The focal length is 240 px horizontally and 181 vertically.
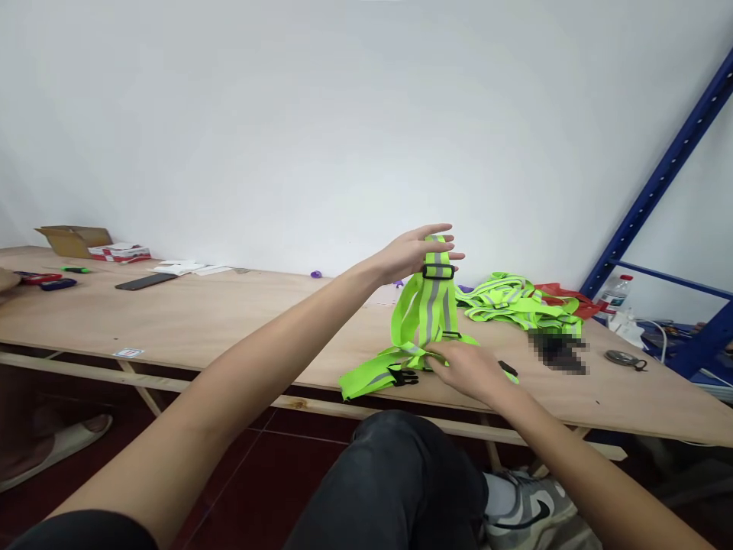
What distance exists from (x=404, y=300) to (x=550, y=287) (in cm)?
79.8

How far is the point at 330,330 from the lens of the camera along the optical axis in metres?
0.259

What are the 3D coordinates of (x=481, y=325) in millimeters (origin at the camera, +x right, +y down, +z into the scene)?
(347, 199, 691)

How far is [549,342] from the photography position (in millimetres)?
571

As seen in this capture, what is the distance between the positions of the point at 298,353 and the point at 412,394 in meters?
0.313

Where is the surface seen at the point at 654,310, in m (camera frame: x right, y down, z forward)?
(1.242, 0.202, 0.940)

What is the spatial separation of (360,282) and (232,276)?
0.872 meters

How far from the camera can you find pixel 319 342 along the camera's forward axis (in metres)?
0.252

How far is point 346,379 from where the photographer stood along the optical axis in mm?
378

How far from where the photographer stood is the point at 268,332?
0.756 ft

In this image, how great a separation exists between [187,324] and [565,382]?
0.888 m

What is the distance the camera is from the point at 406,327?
0.406 metres

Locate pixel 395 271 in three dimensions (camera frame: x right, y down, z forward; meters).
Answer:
(0.034, -0.006, 0.274)

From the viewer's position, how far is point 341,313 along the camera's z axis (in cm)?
26.0

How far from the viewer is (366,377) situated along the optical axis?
0.370 metres

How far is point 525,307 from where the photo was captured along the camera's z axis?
2.306 ft

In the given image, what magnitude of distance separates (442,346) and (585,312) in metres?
0.789
